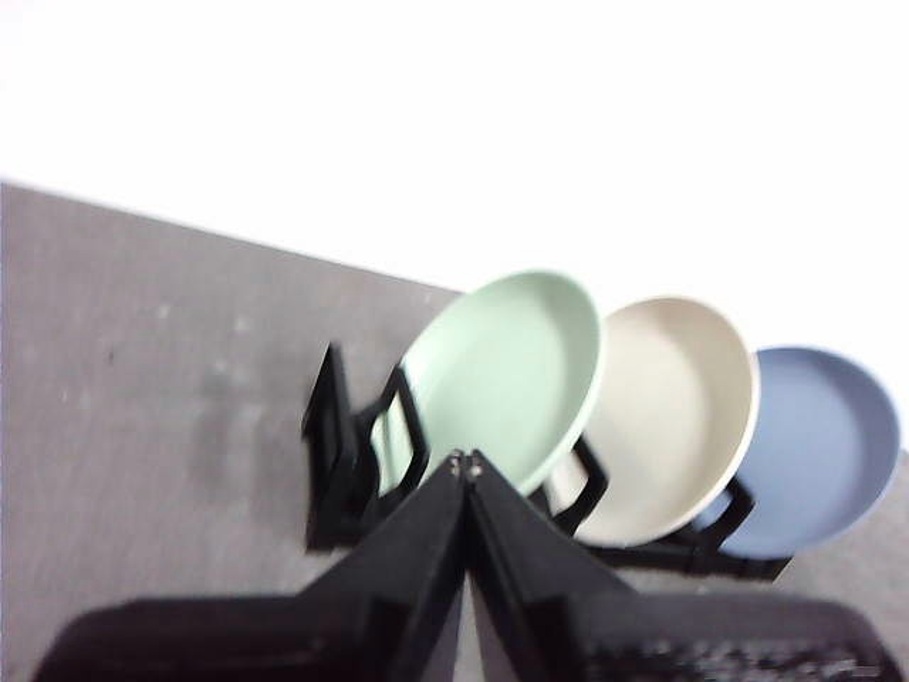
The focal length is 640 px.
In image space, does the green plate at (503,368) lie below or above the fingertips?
above
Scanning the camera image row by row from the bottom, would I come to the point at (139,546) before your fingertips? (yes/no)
yes
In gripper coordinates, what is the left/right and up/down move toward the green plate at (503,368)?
2.8 cm right, 11.0 cm down
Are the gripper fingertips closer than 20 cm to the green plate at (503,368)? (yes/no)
no
